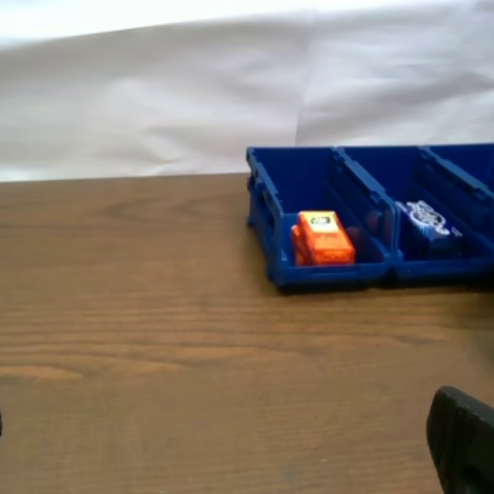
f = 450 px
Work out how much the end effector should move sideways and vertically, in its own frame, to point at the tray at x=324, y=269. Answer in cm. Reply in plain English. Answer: The alignment correction needed for the tray at x=324, y=269 in the tool frame is 8.4 centimeters right and 11.0 centimeters down.
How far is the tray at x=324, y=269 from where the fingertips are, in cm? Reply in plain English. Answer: Measured from the fingertips, the tray at x=324, y=269 is 29.7 centimeters away.
